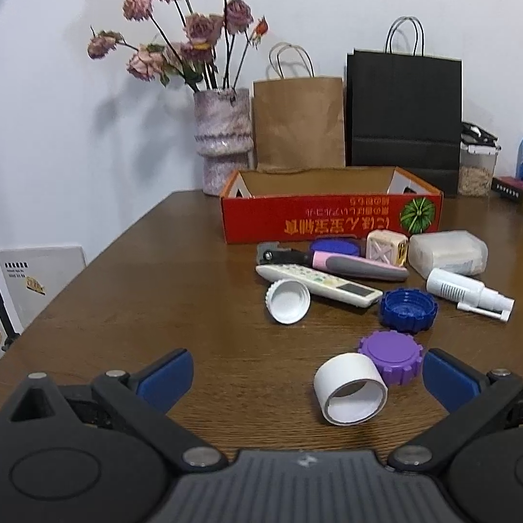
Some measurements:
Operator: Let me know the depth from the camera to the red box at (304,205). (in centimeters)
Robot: 49.9 centimeters
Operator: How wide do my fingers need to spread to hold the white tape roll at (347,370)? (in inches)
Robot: 1.7 inches
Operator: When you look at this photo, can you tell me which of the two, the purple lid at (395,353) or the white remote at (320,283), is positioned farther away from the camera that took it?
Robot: the white remote
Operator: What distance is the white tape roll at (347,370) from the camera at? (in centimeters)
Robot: 21.7 centimeters
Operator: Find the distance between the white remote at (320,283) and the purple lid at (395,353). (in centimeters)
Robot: 11.6 centimeters
